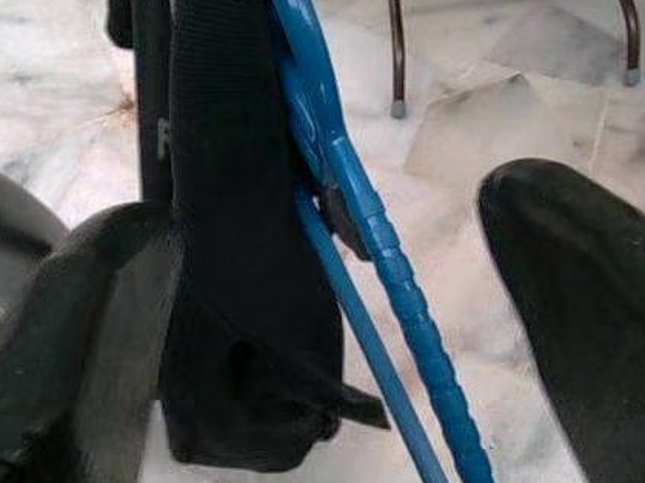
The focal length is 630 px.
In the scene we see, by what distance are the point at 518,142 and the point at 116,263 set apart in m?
1.15

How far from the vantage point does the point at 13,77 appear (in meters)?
1.14

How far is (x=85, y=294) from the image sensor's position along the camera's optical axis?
0.07 meters

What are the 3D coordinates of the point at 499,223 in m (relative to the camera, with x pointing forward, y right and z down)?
(0.098, 0.027, -0.003)

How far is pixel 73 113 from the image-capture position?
1.11 m

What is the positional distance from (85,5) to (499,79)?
0.84 metres

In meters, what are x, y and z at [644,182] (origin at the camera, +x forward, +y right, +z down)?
(1.121, 0.567, -0.104)

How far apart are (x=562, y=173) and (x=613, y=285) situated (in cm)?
2.6

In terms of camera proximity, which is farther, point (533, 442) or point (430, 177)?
point (430, 177)

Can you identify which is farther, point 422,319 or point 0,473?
point 422,319

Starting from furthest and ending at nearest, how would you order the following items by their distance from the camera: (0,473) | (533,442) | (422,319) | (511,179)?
(533,442)
(422,319)
(511,179)
(0,473)

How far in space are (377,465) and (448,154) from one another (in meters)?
0.56

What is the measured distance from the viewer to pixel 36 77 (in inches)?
44.97

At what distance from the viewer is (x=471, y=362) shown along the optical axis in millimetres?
934

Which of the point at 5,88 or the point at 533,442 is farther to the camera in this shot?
the point at 5,88

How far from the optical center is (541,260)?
0.277 feet

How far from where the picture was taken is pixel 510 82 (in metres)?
1.22

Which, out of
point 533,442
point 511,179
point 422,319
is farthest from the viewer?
point 533,442

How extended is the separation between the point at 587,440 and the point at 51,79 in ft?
4.06

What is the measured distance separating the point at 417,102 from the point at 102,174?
0.59 meters

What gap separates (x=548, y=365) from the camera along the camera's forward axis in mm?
88

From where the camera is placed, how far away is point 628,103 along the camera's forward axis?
1211 millimetres

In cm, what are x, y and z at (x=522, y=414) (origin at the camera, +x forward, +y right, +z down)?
(90.1, 29.0, 25.2)
